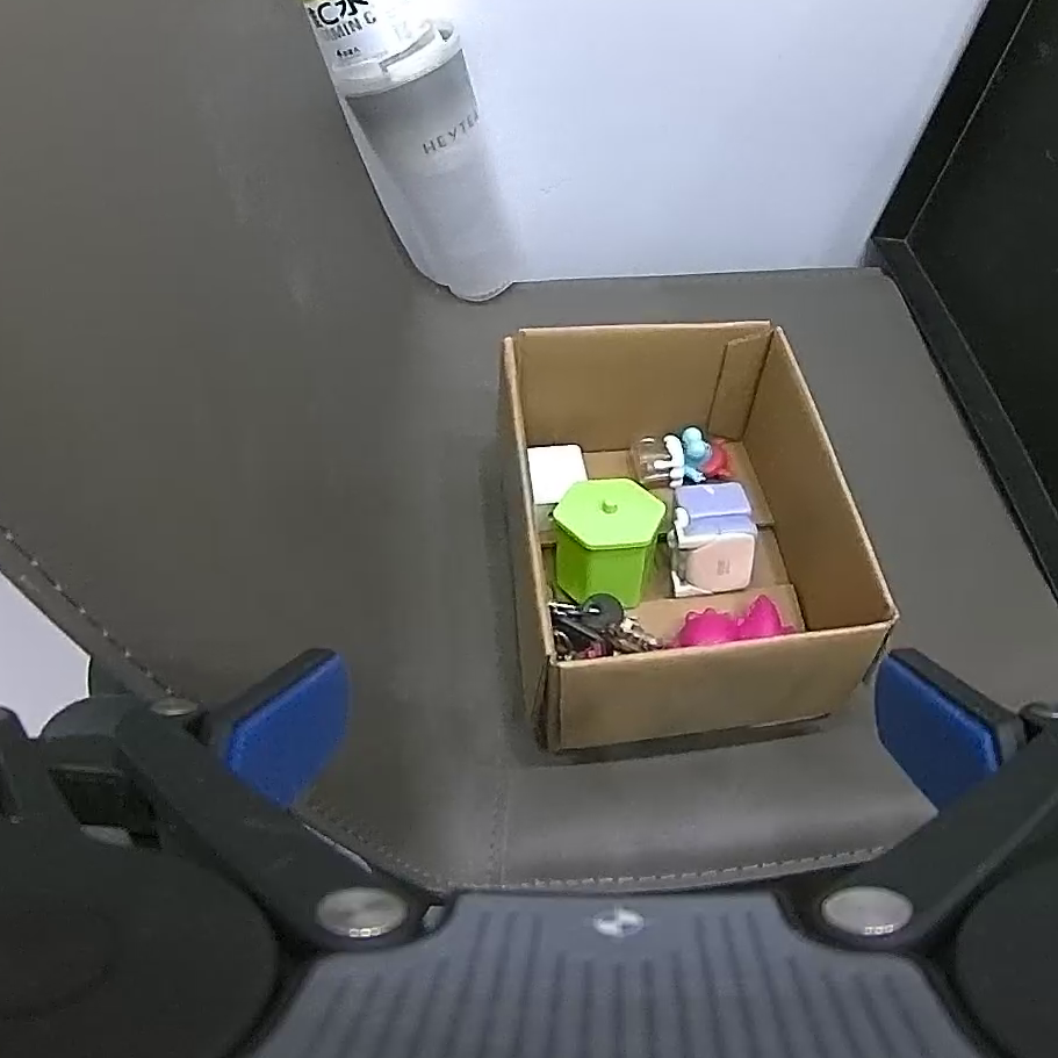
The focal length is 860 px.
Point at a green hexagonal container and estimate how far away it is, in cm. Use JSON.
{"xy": [607, 551], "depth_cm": 43.3}
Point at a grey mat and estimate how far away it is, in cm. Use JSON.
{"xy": [44, 202], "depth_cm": 18.5}
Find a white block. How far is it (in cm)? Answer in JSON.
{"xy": [555, 472], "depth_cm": 49.5}
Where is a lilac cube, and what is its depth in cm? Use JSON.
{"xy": [714, 539], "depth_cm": 44.8}
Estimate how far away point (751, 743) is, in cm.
42.7
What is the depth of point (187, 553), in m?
0.240
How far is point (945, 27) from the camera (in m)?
0.564
